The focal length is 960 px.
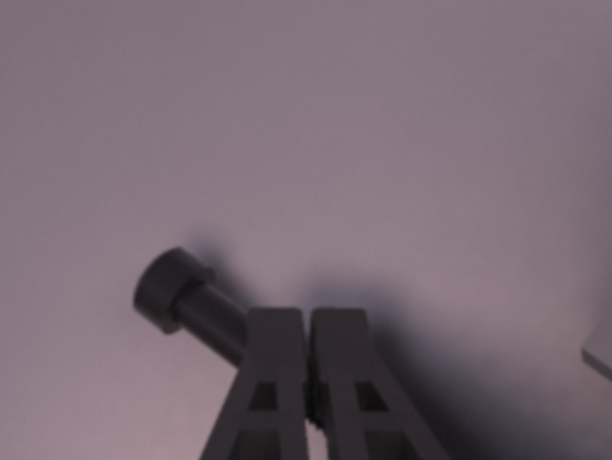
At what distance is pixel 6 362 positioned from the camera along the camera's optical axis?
0.159 meters

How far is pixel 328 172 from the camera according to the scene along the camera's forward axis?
0.489 ft

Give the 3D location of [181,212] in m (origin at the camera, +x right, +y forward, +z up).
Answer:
(-0.020, 0.155, 0.003)

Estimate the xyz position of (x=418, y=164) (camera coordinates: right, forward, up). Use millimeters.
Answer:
(17, 145, 10)

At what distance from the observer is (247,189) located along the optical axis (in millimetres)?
152

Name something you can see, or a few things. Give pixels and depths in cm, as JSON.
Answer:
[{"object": "bolt", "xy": [199, 308], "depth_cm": 14.1}]

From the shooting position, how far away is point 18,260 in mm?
162

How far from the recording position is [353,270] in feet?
0.478

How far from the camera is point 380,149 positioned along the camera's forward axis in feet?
0.483

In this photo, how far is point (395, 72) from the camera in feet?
0.487

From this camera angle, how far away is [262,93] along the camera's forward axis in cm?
15.4
